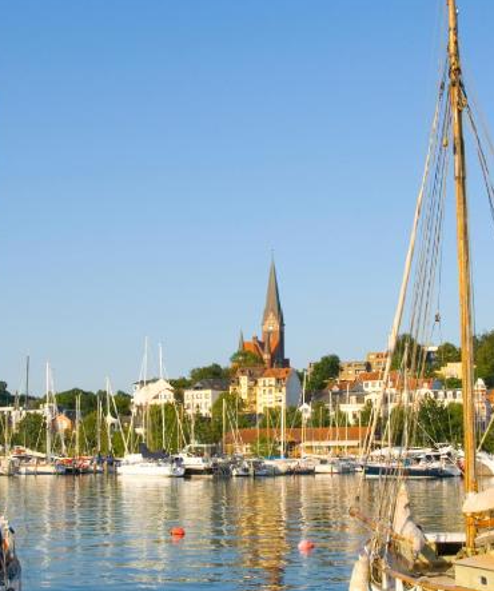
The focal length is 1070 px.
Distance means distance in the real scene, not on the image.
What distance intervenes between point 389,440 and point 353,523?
33.7 meters

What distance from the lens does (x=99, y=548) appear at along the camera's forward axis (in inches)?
1908

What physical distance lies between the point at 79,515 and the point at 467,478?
46139 millimetres

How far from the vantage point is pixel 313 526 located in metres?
59.7

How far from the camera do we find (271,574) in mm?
39968

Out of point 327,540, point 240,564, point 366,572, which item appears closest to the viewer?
point 366,572

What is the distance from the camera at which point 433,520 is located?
2422 inches

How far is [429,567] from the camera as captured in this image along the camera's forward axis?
91.1 feet

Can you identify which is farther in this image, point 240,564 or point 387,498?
point 240,564

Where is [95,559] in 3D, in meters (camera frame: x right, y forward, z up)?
(-6.35, 44.50, -11.08)

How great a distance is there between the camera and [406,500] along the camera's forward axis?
2949 centimetres

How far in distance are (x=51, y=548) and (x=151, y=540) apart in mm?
5736

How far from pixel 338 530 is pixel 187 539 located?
29.3 feet

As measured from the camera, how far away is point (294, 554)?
46.0m

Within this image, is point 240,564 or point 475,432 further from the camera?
point 240,564

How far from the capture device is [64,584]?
3748 centimetres

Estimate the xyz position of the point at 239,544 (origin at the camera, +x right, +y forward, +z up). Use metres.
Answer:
(-0.35, 50.40, -11.83)

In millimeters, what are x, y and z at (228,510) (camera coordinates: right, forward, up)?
(-1252, 73977, -14947)

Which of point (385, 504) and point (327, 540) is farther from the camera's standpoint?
point (327, 540)

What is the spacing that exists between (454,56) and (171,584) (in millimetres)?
20331

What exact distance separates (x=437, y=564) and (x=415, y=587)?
4.64m

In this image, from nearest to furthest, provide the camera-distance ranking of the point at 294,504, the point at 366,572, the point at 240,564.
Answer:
the point at 366,572
the point at 240,564
the point at 294,504

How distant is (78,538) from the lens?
5348 centimetres
